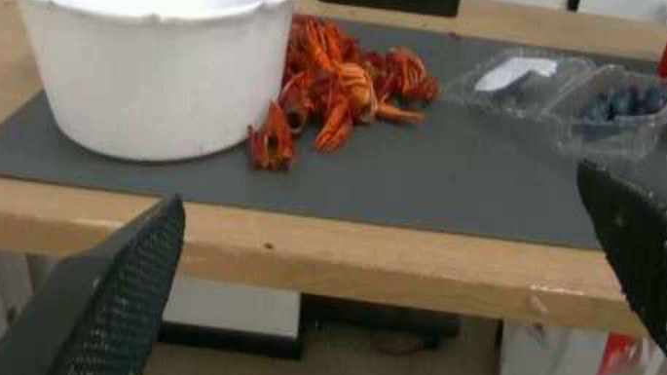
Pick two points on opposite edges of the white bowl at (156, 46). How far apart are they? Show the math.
Actual size ≈ 17.6 cm
Endpoints: (31, 46), (284, 46)
Size in pixels = 284 − 31 = 253 px
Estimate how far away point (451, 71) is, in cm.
57.3
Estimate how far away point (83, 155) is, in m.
0.344
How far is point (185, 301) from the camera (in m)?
1.197
